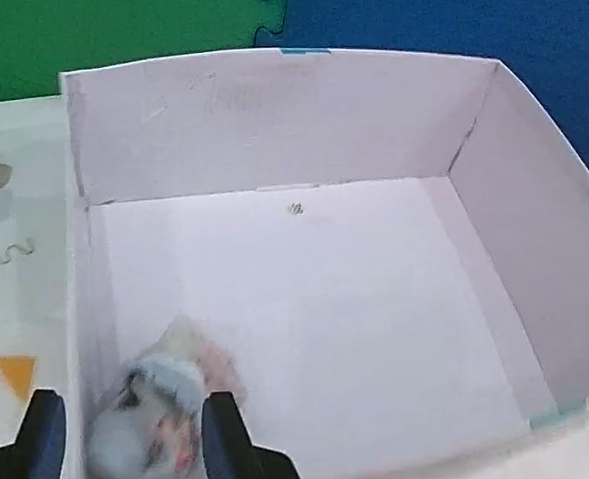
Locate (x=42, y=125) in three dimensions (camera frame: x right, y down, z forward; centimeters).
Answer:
(-19.5, -9.3, 38.1)

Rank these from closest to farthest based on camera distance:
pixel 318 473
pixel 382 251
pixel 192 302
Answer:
pixel 318 473
pixel 192 302
pixel 382 251

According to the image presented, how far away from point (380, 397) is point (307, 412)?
4.6 cm

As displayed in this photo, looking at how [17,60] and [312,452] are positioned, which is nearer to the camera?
[312,452]

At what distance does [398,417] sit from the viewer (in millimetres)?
296

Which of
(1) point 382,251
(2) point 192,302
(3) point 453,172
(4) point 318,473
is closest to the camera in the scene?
(4) point 318,473

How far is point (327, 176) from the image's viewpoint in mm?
388

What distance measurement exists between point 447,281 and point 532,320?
0.225 ft

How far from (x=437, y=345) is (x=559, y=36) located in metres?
0.349

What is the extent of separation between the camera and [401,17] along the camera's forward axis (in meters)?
0.442

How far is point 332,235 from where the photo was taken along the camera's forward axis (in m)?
0.365

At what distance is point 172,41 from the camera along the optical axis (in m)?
0.416

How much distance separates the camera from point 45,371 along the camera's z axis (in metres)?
0.271

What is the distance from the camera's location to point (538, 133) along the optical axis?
0.334m

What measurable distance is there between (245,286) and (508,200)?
20.0cm

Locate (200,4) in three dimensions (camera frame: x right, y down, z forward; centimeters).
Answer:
(-6.6, -18.8, 39.6)

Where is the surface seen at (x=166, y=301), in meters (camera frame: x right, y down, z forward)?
(-0.075, 0.036, 0.306)

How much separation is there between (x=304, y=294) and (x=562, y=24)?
0.383 meters

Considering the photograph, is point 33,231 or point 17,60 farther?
point 17,60

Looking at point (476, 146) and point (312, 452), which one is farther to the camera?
point (476, 146)

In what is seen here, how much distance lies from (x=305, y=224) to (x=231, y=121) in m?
0.087

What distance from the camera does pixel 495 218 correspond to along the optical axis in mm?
380

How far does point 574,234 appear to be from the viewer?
31.3cm
